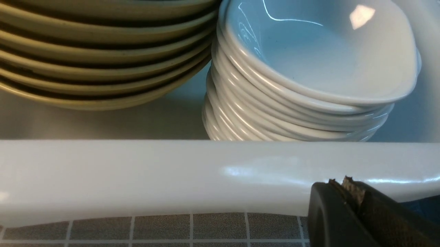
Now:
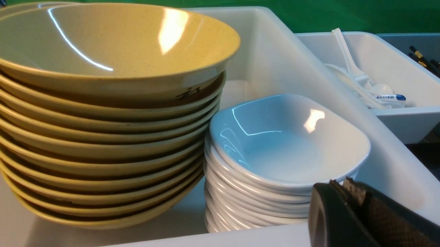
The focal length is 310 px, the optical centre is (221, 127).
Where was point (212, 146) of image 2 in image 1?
[228, 23]
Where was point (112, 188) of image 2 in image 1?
[88, 60]
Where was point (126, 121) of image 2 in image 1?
out of view
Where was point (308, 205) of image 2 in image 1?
[345, 117]
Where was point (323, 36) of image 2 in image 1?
out of view
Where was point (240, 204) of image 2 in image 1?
[254, 104]
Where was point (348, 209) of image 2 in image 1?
on the gripper
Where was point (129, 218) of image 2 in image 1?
[110, 101]
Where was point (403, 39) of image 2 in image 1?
out of view
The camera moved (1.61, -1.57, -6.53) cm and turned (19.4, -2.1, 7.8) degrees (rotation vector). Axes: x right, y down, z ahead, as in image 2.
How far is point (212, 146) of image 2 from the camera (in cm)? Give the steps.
Match in image 1: (228, 23)
Lens distortion: small
Corrected for the turn = (228, 23) rotated by (-19.4, 2.1, -7.8) degrees = (232, 131)
Shift in x = 232 - 212 = 20 px
Pixels from centre = 232 - 221 = 11 px
Depth = (focal length × move right - pixels from centre × move ahead) / shift = (310 × 1.61 - 11 × (-6.53)) / 20 = (499.1 - (-71.83)) / 20 = 570.93 / 20 = 28.5 cm
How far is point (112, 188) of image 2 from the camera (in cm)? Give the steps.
Match in image 1: (88, 60)
Lens distortion: small
Corrected for the turn = (88, 60) rotated by (-19.4, 2.1, -7.8) degrees = (101, 184)
Shift in x = 101 - 112 = -11 px
Pixels from centre = 101 - 221 = -120 px
Depth = (focal length × move right - pixels from centre × move ahead) / shift = (310 × 1.61 - (-120) × (-6.53)) / (-11) = (499.1 - 783.6) / (-11) = -284.5 / (-11) = 25.9 cm
